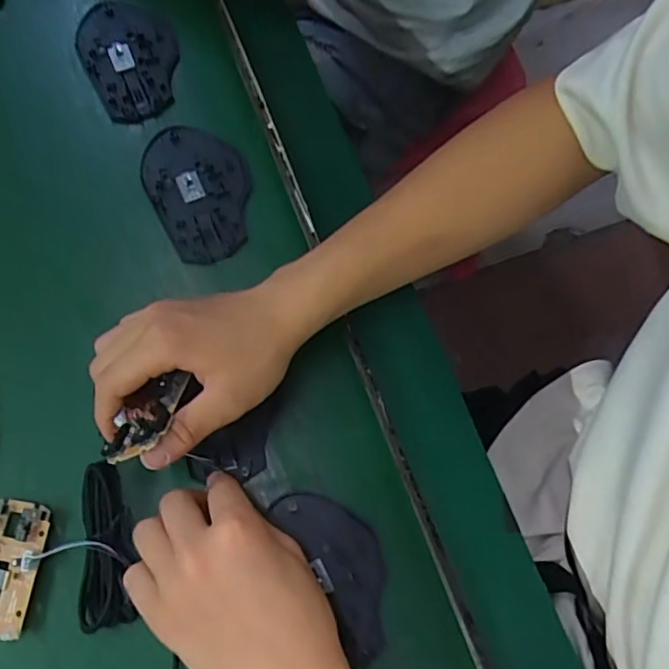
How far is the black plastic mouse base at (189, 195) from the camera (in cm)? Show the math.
Edges: (194, 127), (194, 265)
Real size ≈ 10.2 cm
Size in the image = 265 - 127 = 138 px
Focal length ≈ 560 px
Distance from the camera = focal length · real size / size in the image = 560 · 10.2 / 138 = 41.4 cm
